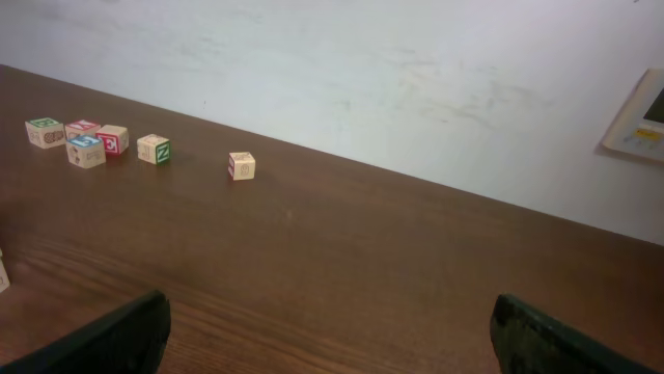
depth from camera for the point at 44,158 17.1 in
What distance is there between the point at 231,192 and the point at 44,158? 9.6 in
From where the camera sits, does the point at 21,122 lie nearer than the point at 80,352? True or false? False
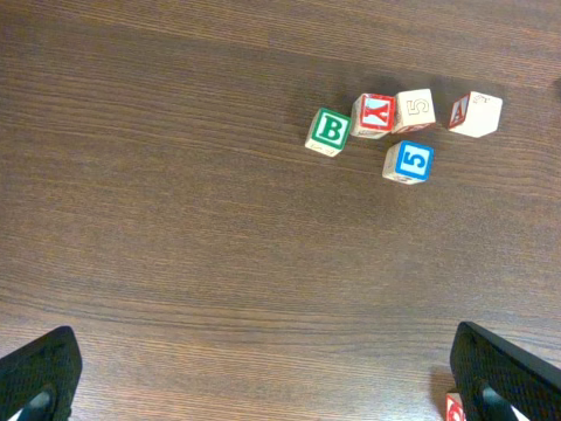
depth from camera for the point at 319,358 13.7 in
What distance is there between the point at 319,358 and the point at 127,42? 13.4 in
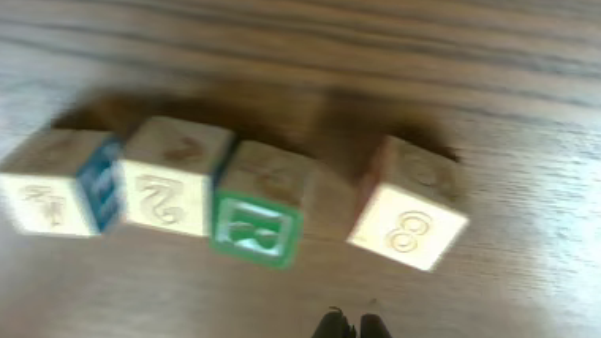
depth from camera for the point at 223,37 6.9 in
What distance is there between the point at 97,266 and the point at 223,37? 5.6 in
